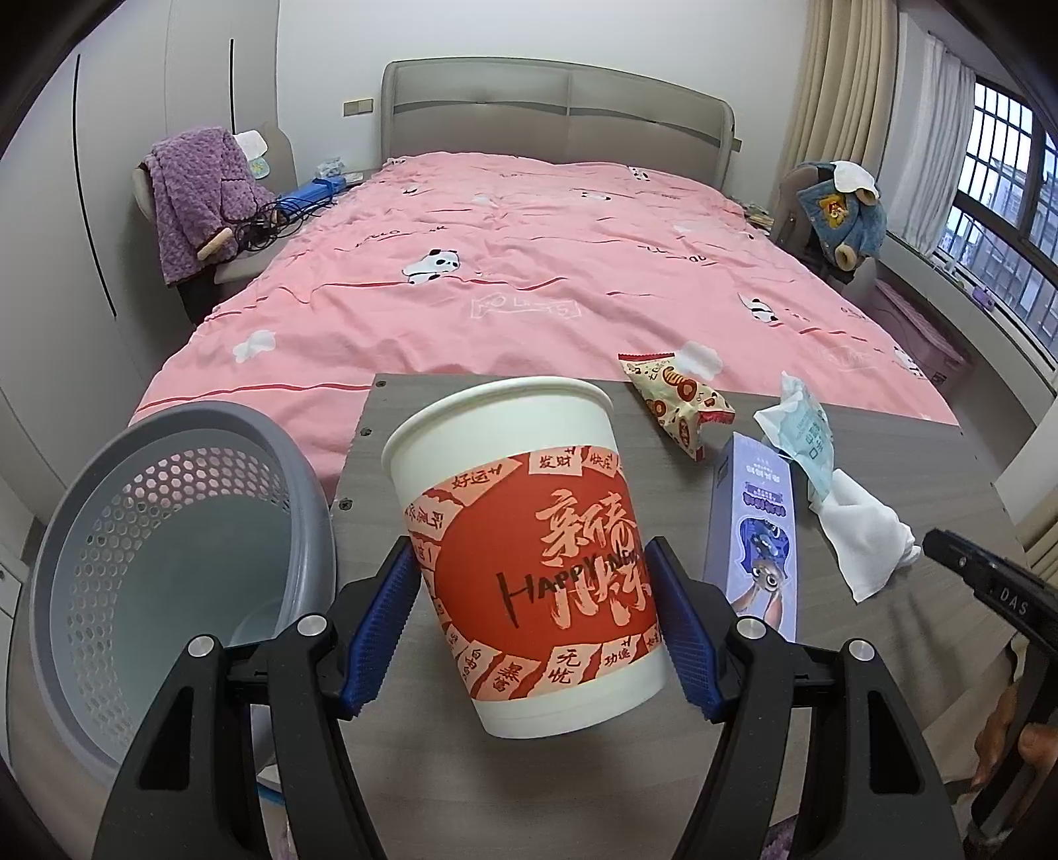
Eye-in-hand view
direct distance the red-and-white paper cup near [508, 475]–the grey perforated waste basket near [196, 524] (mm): 339
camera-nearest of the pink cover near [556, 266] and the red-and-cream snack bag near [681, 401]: red-and-cream snack bag
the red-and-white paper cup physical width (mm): 55
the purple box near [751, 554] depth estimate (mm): 178
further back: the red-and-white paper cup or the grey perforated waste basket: grey perforated waste basket
